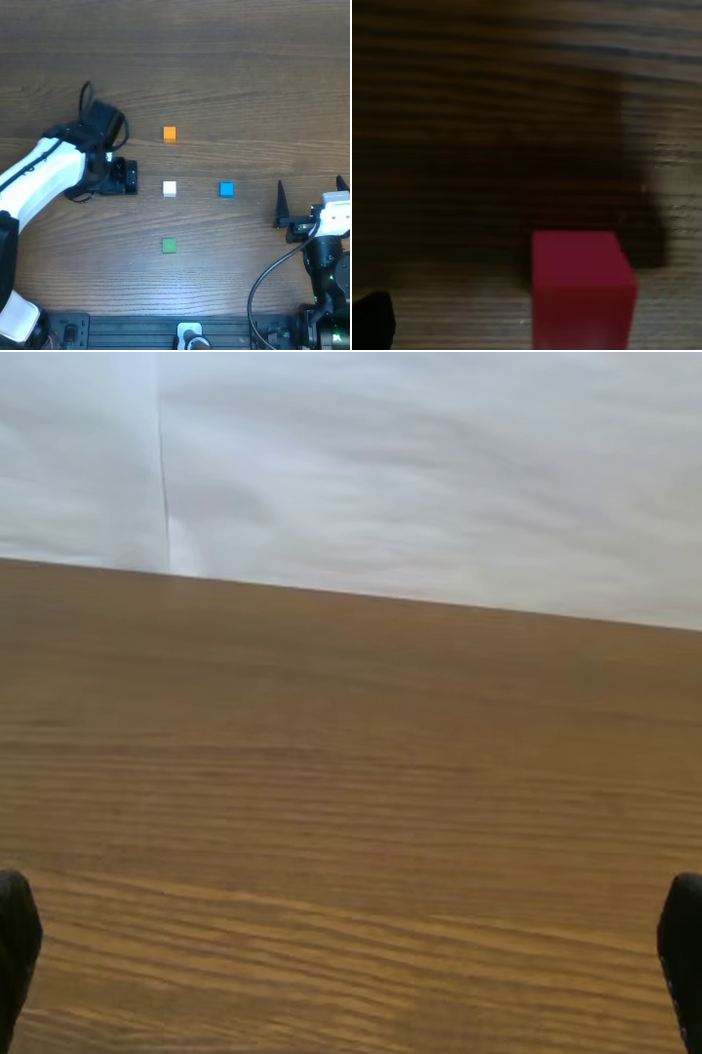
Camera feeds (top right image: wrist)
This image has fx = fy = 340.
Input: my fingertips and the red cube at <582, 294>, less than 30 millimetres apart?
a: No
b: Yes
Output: b
